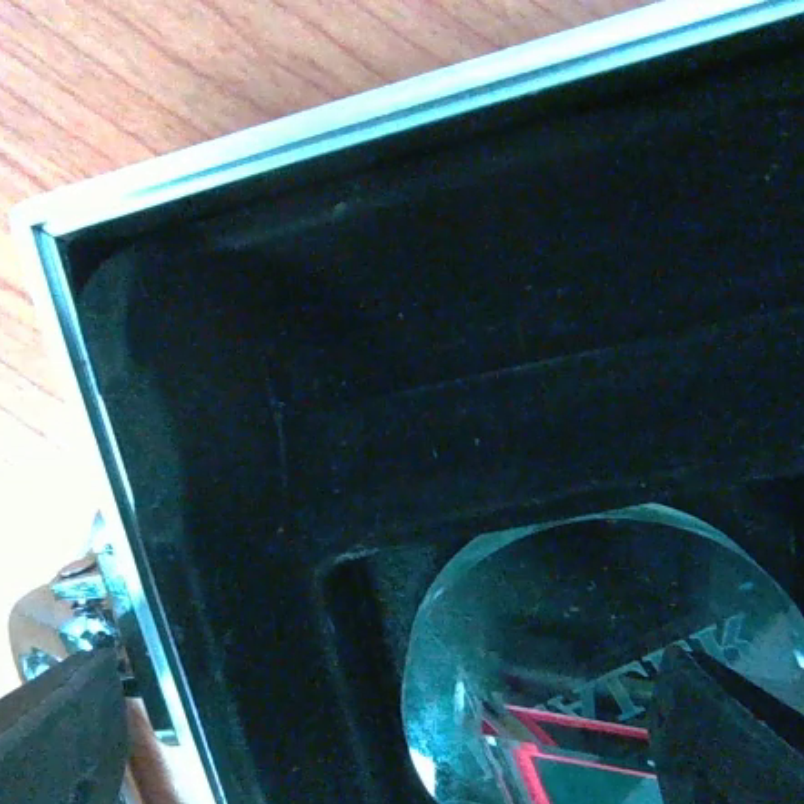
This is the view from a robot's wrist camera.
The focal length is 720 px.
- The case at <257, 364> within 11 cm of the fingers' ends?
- yes
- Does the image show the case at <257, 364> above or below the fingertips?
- above
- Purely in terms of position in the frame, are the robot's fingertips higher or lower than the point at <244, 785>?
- higher
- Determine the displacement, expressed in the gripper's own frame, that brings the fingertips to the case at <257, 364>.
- left: 1.8 cm / up: 4.0 cm / forward: 1.5 cm
